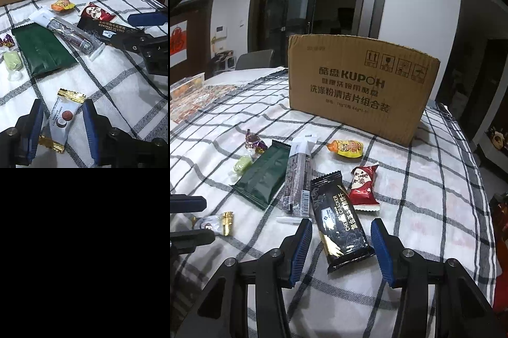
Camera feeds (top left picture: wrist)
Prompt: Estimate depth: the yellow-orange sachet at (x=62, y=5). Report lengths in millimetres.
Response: 217mm

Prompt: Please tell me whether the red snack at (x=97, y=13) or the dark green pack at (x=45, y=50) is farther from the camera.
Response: The red snack

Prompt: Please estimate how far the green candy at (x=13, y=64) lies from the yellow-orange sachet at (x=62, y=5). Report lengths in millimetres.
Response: 131mm

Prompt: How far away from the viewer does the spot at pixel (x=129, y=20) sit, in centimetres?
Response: 19.0cm

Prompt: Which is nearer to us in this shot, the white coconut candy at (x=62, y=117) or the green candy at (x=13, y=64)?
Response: The white coconut candy

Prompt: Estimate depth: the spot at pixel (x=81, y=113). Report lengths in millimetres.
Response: 139mm

